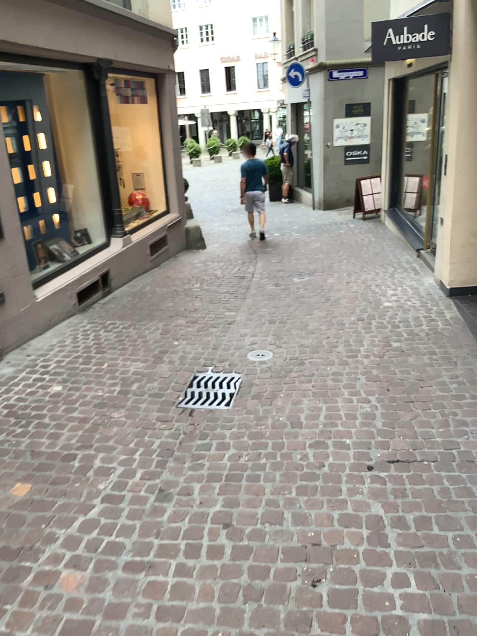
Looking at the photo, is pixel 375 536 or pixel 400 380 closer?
pixel 375 536

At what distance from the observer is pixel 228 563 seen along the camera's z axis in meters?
2.14

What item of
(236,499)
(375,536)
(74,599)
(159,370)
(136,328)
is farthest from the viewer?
(136,328)

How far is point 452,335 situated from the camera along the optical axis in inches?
172

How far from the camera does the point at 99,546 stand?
7.47 feet

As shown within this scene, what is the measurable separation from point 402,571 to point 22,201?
4091 mm

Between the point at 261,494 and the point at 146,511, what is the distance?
543 millimetres

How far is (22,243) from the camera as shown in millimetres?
4609

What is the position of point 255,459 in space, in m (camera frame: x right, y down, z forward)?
(0.10, 0.79, 2.85)

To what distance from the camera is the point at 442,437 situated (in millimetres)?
2896

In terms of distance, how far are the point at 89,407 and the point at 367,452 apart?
1.81 m

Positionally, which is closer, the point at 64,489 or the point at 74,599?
the point at 74,599

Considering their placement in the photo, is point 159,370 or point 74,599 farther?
point 159,370

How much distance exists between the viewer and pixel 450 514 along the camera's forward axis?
231 centimetres

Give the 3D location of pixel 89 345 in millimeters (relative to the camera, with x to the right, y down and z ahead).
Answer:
(-1274, 295, 4590)

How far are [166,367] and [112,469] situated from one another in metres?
1.40

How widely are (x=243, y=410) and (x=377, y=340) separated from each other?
152cm

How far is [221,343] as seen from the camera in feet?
15.1

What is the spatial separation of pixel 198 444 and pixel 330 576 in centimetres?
119

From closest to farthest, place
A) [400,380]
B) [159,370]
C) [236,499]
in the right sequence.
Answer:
[236,499] → [400,380] → [159,370]

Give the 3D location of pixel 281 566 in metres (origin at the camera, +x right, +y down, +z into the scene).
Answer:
(0.17, 1.01, 2.10)

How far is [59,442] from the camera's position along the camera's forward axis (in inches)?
122

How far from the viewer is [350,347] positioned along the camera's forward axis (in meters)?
4.28
